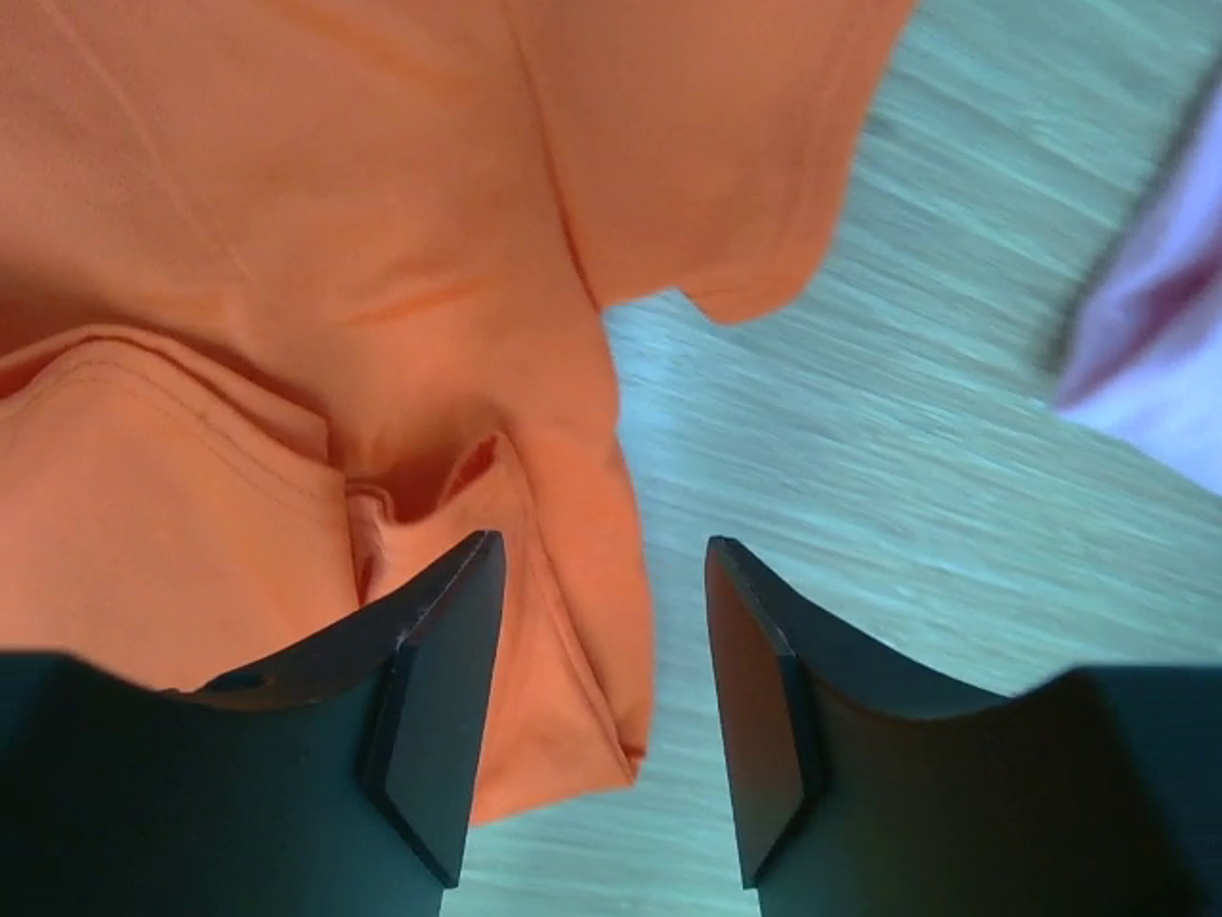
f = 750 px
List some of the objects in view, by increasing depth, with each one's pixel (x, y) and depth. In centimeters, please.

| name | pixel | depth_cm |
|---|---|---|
| orange shirt | [300, 302] | 20.5 |
| purple cloth | [1142, 369] | 21.4 |

